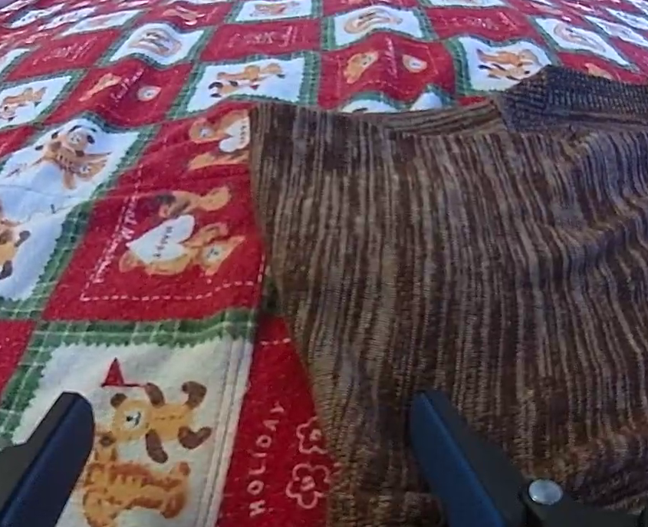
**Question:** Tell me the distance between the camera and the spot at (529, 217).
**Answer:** Around 6.4 inches.

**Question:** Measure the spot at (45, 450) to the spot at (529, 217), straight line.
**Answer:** Around 6.5 inches.

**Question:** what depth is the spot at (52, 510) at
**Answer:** Around 2.7 inches.

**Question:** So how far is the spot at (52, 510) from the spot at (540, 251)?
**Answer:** Around 6.2 inches.

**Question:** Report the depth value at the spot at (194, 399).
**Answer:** Around 5.2 inches.

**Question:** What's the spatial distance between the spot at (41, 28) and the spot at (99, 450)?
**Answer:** Around 23.5 inches.

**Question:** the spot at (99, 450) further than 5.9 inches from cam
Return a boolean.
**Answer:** False

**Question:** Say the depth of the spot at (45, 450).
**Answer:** Around 2.8 inches.

